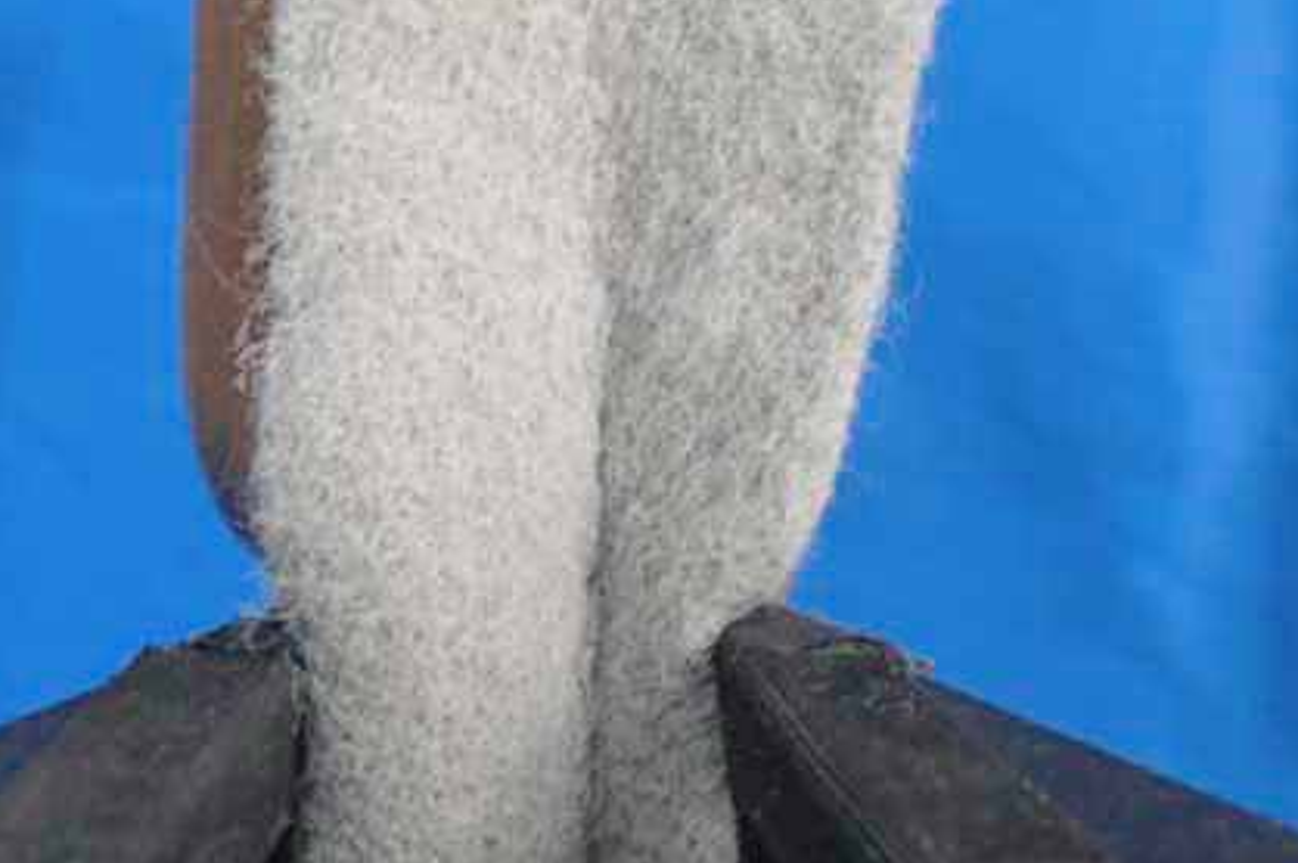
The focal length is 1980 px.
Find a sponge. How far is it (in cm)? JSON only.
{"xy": [588, 72], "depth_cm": 12.9}
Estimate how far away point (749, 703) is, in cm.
13.1
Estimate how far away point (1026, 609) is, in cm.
27.7
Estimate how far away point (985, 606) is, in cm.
27.7
